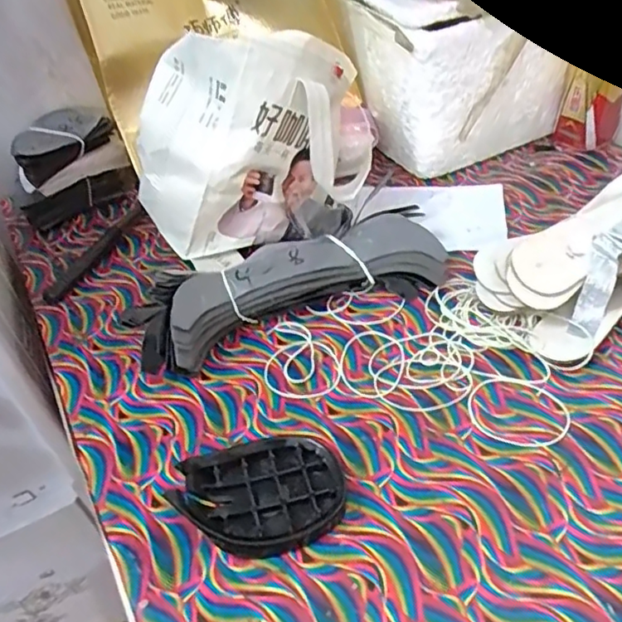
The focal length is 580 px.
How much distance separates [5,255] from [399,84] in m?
0.550

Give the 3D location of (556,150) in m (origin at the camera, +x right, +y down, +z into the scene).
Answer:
(0.342, -0.224, 0.806)

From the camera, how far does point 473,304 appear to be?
588mm

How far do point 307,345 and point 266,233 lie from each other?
166 mm

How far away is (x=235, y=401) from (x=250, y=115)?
293mm

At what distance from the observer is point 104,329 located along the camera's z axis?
62.3 centimetres

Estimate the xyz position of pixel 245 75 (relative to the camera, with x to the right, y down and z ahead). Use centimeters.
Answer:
(-6.6, -23.8, 58.3)

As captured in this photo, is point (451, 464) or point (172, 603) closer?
point (172, 603)

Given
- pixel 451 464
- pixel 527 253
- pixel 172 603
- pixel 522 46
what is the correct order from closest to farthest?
pixel 172 603, pixel 451 464, pixel 527 253, pixel 522 46

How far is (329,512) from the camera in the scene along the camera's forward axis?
0.427m

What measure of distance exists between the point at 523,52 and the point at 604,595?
24.68 inches

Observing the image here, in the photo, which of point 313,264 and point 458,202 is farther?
point 458,202

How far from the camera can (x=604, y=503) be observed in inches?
16.76

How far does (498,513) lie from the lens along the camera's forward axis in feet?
1.393

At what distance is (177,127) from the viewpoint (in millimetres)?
628

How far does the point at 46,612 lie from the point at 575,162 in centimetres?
105.3

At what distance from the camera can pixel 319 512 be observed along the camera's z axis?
1.418ft

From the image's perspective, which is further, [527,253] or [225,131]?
[225,131]

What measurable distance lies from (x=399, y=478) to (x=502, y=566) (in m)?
0.094

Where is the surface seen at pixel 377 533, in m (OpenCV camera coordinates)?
(0.049, 0.164, 0.425)

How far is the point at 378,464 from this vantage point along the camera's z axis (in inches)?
18.27

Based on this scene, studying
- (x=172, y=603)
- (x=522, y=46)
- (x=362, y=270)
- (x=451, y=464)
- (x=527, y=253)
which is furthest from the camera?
(x=522, y=46)

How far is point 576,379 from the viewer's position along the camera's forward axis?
50.8 cm
